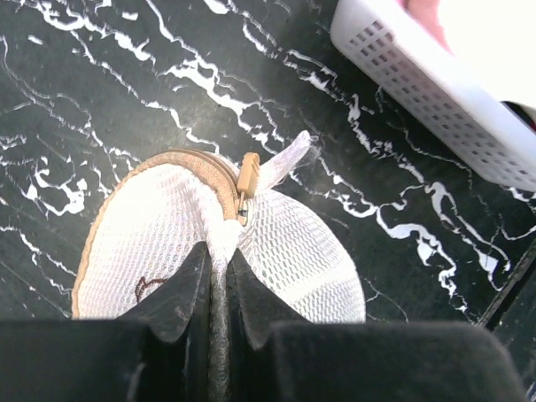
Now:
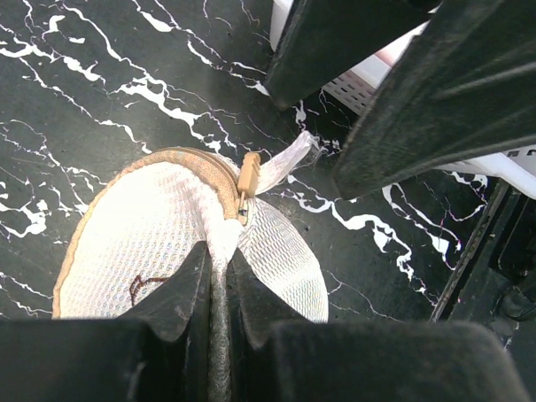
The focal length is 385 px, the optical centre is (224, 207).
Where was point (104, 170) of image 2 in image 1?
[146, 154]
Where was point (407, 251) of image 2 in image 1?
[452, 266]
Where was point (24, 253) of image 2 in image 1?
[60, 231]
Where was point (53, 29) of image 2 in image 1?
[106, 3]
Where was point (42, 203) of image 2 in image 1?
[82, 182]
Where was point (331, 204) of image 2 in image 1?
[377, 210]
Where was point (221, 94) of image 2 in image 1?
[273, 84]
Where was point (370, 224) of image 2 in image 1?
[415, 234]
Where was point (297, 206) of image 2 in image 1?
[340, 209]
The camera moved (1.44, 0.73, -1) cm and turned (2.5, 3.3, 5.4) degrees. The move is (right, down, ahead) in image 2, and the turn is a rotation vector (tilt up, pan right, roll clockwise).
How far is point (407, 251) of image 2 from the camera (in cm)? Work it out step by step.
In image 1: (452, 266)
Lens distortion: small
With the camera's turn undone = (452, 266) rotated by (-2.5, -3.3, -5.4) degrees = (429, 261)
Parallax in x = 429 - 407 = 22 px
Pixels from centre = 429 - 224 = 205 px
Depth = (focal length × move right - pixels from centre × move ahead) / parallax = (385 × 1.44 - 205 × (-1)) / 22 = (554.4 - (-205)) / 22 = 759.4 / 22 = 34.5 cm
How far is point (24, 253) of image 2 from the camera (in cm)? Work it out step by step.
In image 1: (60, 231)
Lens distortion: small
With the camera's turn undone = (60, 231) rotated by (-2.5, -3.3, -5.4) degrees = (36, 266)
Parallax in y = 266 - 253 = 13 px
Pixels from centre = 266 - 207 = 59 px
Depth = (focal length × move down - pixels from centre × move ahead) / parallax = (385 × 0.73 - 59 × (-1)) / 13 = (281.05 - (-59)) / 13 = 340.05 / 13 = 26.2 cm
